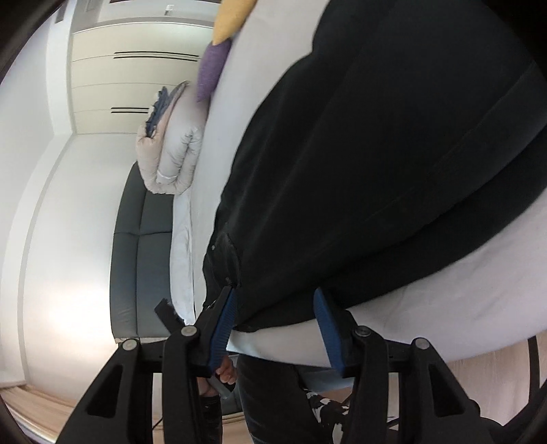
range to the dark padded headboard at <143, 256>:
58 inches
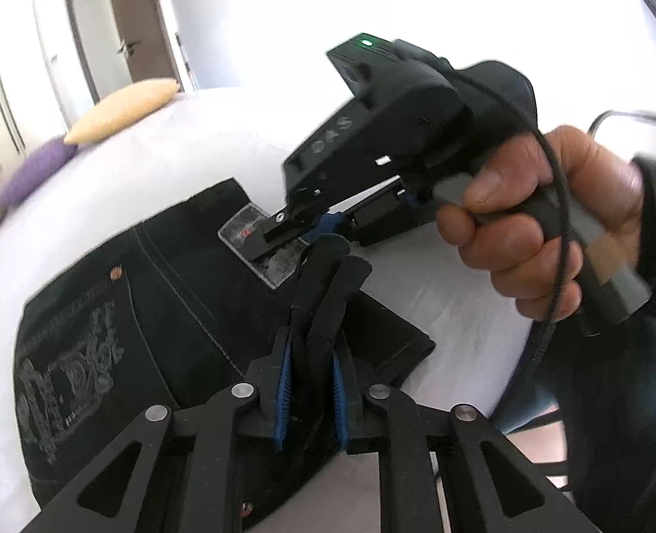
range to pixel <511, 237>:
4 inches
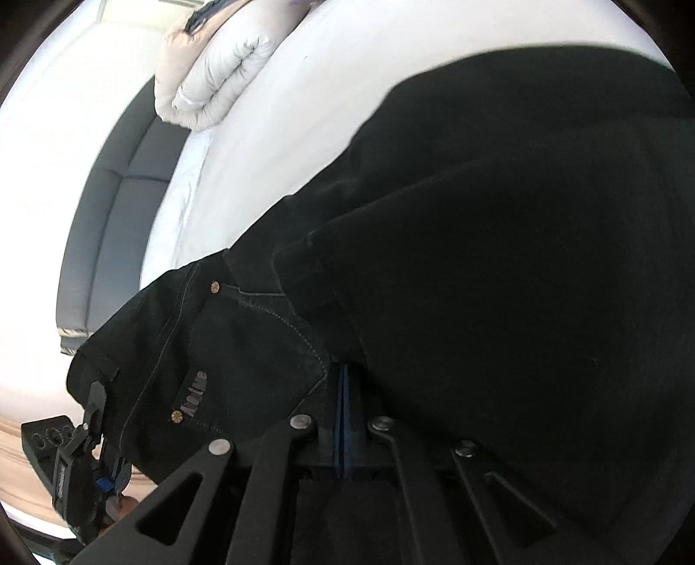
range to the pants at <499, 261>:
3 inches
